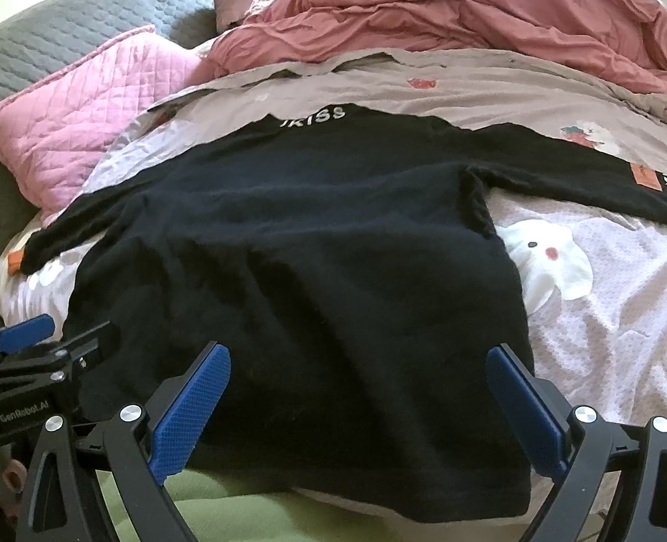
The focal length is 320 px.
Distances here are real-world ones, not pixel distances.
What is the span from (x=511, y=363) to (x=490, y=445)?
0.083 m

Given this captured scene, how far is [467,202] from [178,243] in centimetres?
25.5

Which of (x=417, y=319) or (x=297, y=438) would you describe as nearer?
(x=297, y=438)

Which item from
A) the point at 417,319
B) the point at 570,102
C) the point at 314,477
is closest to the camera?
the point at 314,477

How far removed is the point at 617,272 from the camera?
174 millimetres

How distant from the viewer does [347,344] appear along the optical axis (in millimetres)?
180

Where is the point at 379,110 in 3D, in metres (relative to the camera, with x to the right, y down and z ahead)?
(0.062, -0.224, 0.401)

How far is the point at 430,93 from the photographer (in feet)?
1.427

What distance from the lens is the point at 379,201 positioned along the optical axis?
26.5 centimetres

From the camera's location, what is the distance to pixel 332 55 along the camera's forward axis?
591mm

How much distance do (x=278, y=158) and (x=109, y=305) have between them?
255 millimetres

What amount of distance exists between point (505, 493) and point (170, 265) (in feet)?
0.958

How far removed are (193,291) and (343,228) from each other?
0.128 m

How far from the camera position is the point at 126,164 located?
0.504m

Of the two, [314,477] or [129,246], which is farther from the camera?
[129,246]

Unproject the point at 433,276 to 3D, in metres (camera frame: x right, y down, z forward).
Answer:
(0.064, 0.004, 0.197)

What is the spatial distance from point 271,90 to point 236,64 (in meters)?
0.264

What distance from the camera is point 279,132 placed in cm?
41.1

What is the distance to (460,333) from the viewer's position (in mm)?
173

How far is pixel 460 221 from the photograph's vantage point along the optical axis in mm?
238

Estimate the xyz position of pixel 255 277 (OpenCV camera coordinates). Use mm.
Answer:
(-56, 5, 223)

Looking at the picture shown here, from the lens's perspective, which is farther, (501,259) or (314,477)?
(501,259)

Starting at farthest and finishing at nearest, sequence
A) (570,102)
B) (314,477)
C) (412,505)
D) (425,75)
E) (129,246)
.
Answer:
(425,75), (570,102), (129,246), (314,477), (412,505)
